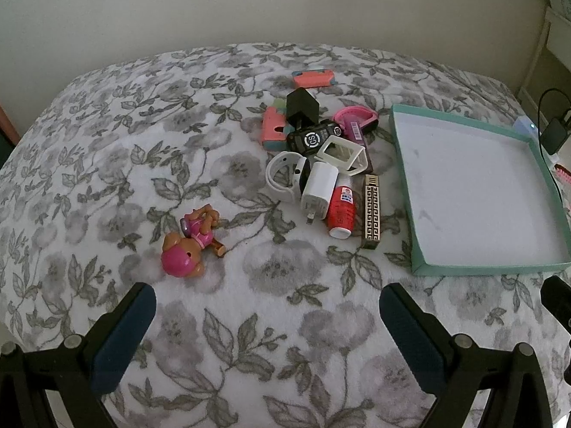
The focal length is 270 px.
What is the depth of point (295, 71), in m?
0.436
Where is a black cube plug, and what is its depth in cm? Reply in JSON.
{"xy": [301, 106], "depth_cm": 31.4}
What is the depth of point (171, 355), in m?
0.211
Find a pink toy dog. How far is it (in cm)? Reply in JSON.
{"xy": [191, 243], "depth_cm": 24.7}
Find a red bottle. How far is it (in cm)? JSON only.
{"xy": [341, 210], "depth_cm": 25.5}
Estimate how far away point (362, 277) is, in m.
0.236
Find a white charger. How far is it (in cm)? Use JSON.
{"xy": [319, 189], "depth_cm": 24.6}
